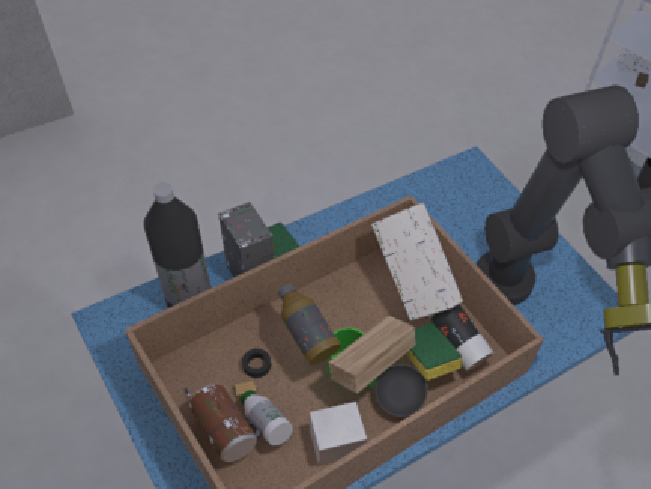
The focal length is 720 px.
the box at column 245, row 239 depth from viewpoint (m): 1.31
the block at column 372, row 354 camera depth (m): 1.18
the surface at column 254, row 261 camera distance (m): 1.34
distance from the block at column 372, row 354 to the bottle at column 176, row 247 (m): 0.37
depth reading for the surface at column 48, row 414 (m): 2.20
measured distance the box at column 245, row 239 to the surface at column 563, row 274 (m): 0.66
sensor-to-bottle at column 176, row 247 distance (m): 1.22
real distance the surface at column 481, row 391 to the surface at column 528, row 331 (m): 0.14
